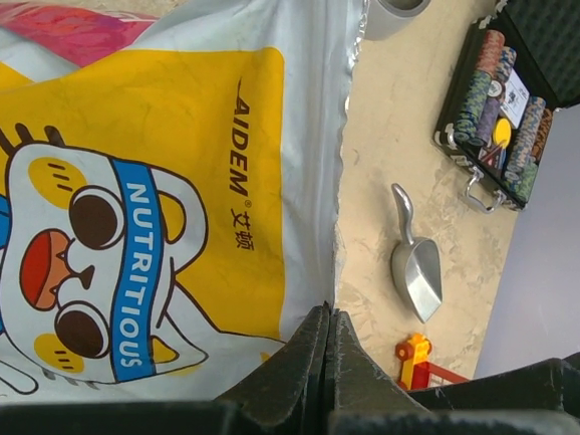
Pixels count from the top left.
To be in line with the bag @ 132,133, the fingertips should slide 0.074 m to the left.
To be in line with the handle @ 401,198, the fingertips should slide 0.070 m to the right.
In the gripper's forward direction, the gap from the tips to the bag measures 0.057 m.
For the fingertips to be even with the handle @ 401,198, the arm must advance 0.328 m.
